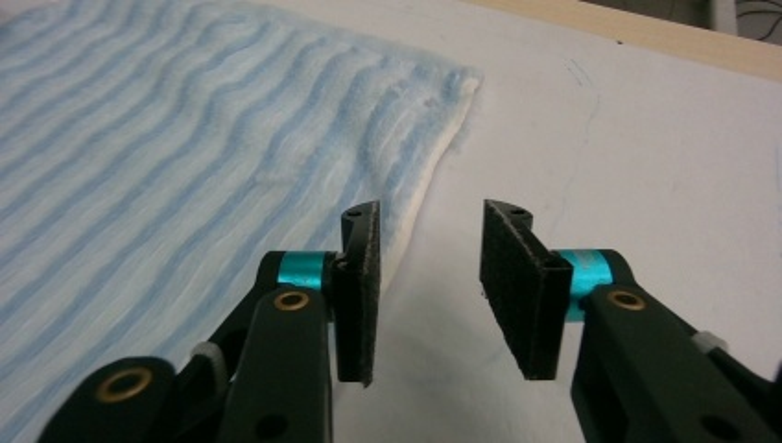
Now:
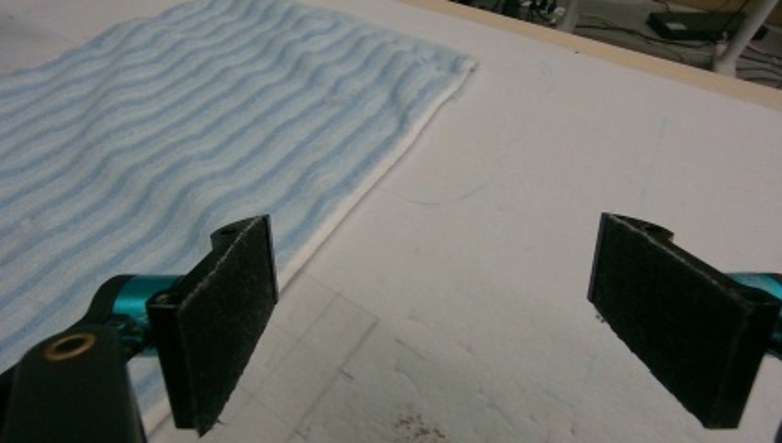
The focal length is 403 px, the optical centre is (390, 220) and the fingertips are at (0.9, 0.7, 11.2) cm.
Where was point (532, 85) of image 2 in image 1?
[567, 110]
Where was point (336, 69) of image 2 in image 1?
[270, 114]
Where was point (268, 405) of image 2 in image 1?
out of view
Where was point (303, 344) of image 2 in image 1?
out of view
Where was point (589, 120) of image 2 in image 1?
[663, 168]
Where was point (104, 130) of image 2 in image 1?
out of view
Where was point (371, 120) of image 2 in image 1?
[336, 211]
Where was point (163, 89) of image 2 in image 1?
out of view
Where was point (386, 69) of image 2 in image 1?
[346, 104]
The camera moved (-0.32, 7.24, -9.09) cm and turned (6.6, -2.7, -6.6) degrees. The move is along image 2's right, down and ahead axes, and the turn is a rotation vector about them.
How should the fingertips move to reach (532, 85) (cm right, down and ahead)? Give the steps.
In image 1: (567, 110)
Lens distortion: small
Without the rotation = (567, 110) rotated by (-6.6, 2.7, 6.6) degrees = (595, 179)
Disparity in y = 179 − 85 = 94 px
Pixels from centre = 179 − 220 = -41 px
Depth = (focal length × move down − pixels from centre × move ahead) / disparity = (403 × 7.24 − (-41) × (-9.09)) / 94 = (2917.72 − 372.69) / 94 = 2545.03 / 94 = 27.1 cm
Right of the camera = (x − centre x) × depth / focal length = (532 − 390) × 27.1 / 403 = 9.5 cm
Down from the camera = (y − centre y) × depth / focal length = (85 − 220) × 27.1 / 403 = -9.1 cm
From the fingertips = (right, down, depth) − fingertips = (9.5, -9.1, 27.1) − (0.9, 0.7, 11.2) = (8.6, -9.8, 15.9) cm
Would closing now pinch that exact spot? no
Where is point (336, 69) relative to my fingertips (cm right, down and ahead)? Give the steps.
In image 1: (270, 114)
Lens distortion: small
Without the rotation = (270, 114) rotated by (-6.6, 2.7, 6.6) degrees = (303, 152)
Disparity in y = 152 − 69 = 83 px
Pixels from centre = 152 − 220 = -68 px
Depth = (focal length × move down − pixels from centre × move ahead) / disparity = (403 × 7.24 − (-68) × (-9.09)) / 83 = (2917.72 − 618.12) / 83 = 2299.6 / 83 = 27.7 cm
Right of the camera = (x − centre x) × depth / focal length = (336 − 390) × 27.7 / 403 = -3.7 cm
Down from the camera = (y − centre y) × depth / focal length = (69 − 220) × 27.7 / 403 = -10.4 cm
From the fingertips = (right, down, depth) − fingertips = (-3.7, -10.4, 27.7) − (0.9, 0.7, 11.2) = (-4.6, -11.1, 16.5) cm
Would closing now pinch that exact spot? no
